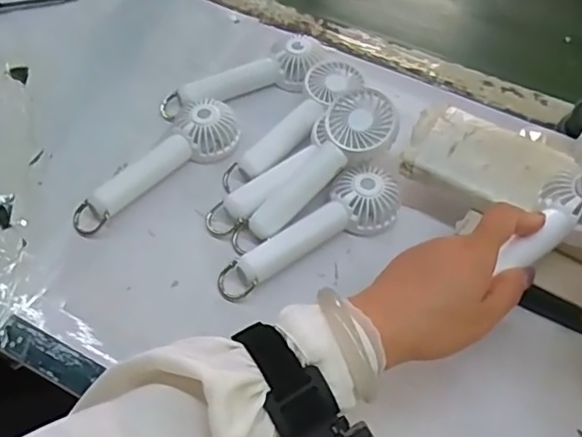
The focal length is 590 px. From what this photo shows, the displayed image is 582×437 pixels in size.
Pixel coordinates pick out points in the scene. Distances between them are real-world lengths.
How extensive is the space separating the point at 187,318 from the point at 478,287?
8.25 inches

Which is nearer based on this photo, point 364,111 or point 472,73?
point 364,111

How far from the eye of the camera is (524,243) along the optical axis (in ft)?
1.29

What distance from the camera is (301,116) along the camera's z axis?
522mm

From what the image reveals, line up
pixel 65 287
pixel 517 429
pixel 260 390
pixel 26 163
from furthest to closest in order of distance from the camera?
pixel 26 163 → pixel 65 287 → pixel 517 429 → pixel 260 390

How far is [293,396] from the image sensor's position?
1.011 ft

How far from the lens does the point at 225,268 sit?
1.486 feet

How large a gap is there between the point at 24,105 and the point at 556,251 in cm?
47.6

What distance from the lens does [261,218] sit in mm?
461

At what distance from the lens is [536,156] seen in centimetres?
45.6

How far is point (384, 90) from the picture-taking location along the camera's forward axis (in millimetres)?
569

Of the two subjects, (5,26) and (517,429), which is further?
(5,26)

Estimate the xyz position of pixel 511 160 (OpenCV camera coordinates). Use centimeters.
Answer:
(17.1, -4.5, 45.4)

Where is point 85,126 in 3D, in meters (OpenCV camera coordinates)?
(-0.188, -0.084, 0.535)

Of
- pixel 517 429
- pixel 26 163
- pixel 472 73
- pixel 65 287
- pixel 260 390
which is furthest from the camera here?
pixel 472 73

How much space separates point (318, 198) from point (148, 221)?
0.460ft

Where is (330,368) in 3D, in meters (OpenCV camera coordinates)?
(0.021, 0.081, 0.316)

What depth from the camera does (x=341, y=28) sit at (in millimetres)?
622

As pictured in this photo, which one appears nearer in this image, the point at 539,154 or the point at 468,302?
the point at 468,302

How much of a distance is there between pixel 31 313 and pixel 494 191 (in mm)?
356

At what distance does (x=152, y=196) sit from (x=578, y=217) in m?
0.33

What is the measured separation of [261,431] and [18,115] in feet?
1.30

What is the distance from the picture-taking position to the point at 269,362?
32.2cm
